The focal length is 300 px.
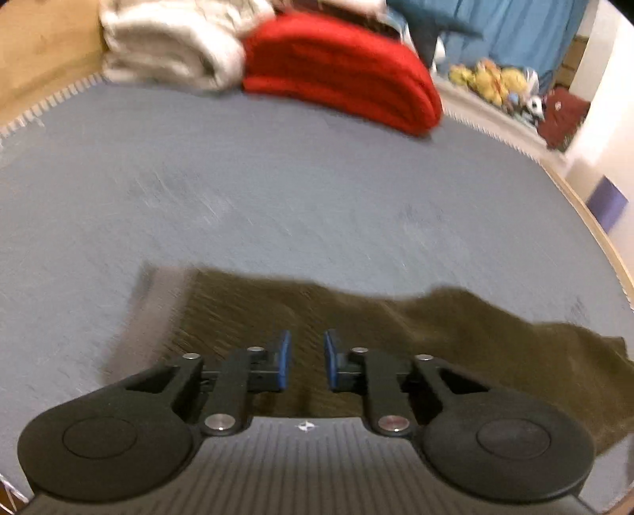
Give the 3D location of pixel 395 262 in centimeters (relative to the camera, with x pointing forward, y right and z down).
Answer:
(40.3, 12.1, -0.3)

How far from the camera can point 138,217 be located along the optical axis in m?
0.349

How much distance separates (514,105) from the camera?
112.4cm

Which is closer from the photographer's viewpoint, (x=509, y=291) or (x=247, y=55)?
(x=509, y=291)

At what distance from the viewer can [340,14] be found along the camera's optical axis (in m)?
0.618

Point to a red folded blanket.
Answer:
[349,75]

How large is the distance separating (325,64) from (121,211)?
2.043ft

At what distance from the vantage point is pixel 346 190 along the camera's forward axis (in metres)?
0.493

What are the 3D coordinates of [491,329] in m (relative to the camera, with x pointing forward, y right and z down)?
(0.269, 0.197, 0.070)

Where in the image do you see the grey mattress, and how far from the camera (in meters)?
(277, 190), 0.449 meters

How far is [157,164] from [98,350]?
331mm

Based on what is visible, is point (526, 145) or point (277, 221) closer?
point (277, 221)

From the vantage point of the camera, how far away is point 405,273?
15.54 inches

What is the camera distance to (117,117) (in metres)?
0.525

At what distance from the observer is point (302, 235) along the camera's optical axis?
396 mm

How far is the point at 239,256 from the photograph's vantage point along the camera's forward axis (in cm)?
34.8

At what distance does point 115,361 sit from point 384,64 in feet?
2.656

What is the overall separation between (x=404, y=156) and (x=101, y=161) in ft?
2.161

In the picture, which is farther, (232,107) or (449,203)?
(232,107)
